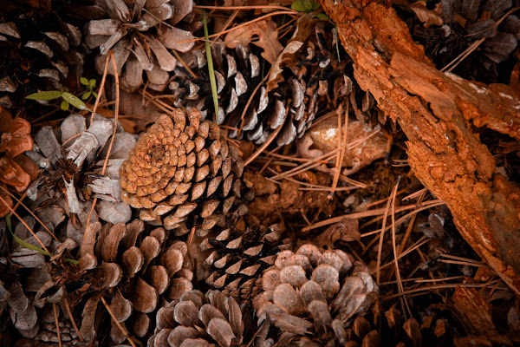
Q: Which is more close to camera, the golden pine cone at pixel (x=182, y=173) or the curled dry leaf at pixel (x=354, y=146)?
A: The golden pine cone
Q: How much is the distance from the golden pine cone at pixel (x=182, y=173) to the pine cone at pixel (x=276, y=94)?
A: 0.067 meters
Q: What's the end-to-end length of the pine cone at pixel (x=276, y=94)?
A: 0.094 meters
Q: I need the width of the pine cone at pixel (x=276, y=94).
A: 0.057 meters
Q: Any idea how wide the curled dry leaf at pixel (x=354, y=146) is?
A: 0.032 meters
